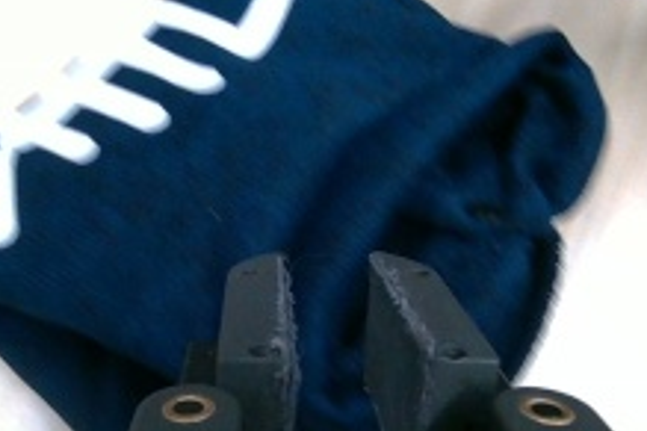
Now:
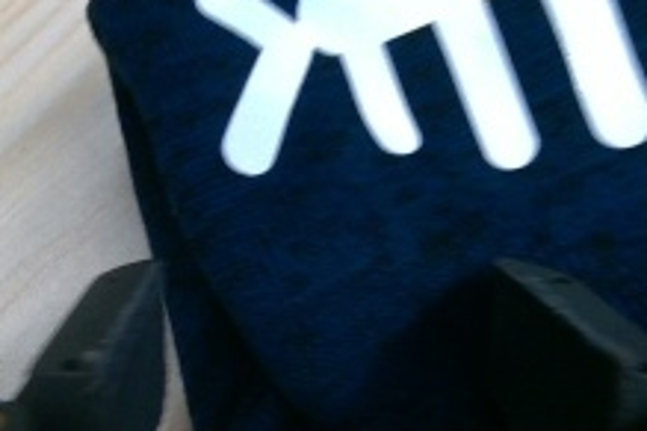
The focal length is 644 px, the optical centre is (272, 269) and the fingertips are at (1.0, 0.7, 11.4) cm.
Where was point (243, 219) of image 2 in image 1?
[19, 266]
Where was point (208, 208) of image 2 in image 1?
out of view
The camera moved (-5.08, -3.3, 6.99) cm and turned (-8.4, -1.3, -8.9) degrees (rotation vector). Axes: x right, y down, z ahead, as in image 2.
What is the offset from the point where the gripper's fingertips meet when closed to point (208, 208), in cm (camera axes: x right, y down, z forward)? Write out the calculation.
Match in image 1: out of view, so can't triangulate
Depth by eye ≈ 10.1 cm
Right of the camera = (x - centre x) * depth / focal length = (208 - 272) * 10.1 / 644 = -1.0 cm
Down from the camera = (y - centre y) * depth / focal length = (208 - 269) * 10.1 / 644 = -1.0 cm
From the fingertips = (right, down, depth) - fingertips = (-1.0, -1.0, 10.1) - (1.0, 0.7, 11.4) = (-2.0, -1.7, -1.3) cm
Between the fingers? no
